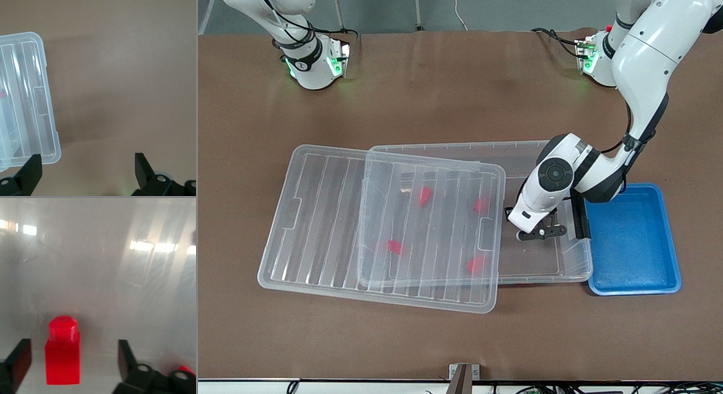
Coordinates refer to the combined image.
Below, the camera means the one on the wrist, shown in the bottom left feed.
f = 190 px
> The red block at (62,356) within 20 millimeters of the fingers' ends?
Yes.
